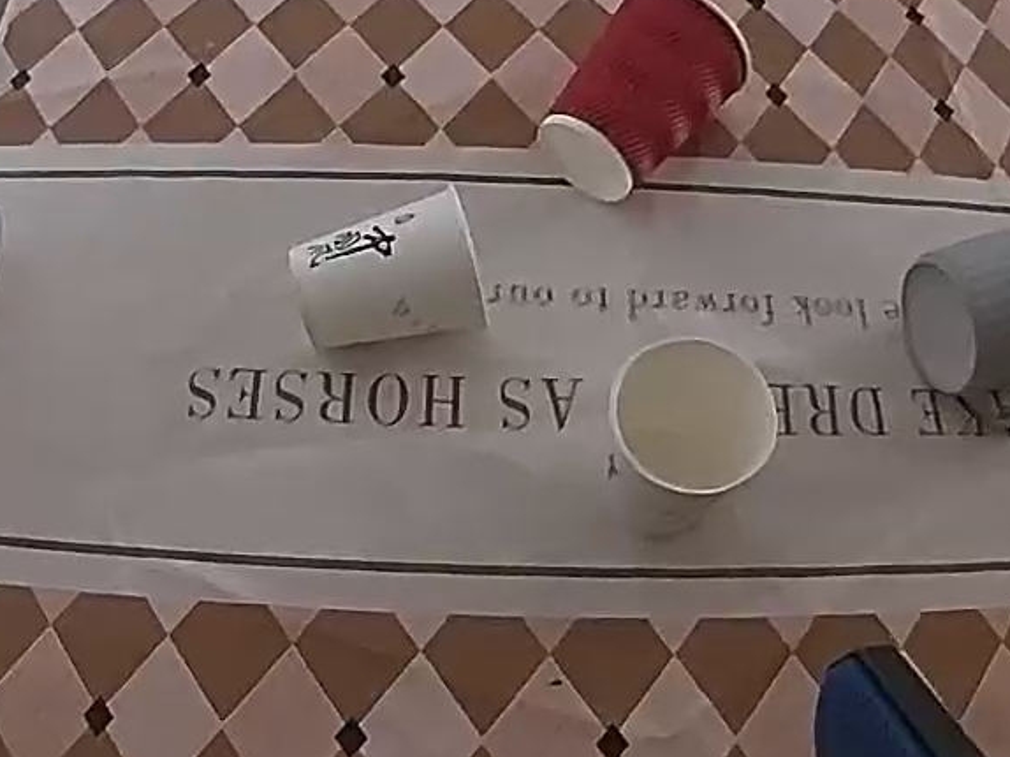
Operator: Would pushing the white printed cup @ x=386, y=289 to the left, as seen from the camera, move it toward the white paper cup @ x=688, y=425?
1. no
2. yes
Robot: 1
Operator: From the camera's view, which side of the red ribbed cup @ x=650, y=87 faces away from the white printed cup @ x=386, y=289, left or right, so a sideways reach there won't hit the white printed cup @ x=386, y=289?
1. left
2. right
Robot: 2
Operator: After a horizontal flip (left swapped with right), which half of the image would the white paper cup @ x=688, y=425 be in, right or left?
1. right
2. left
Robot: 2
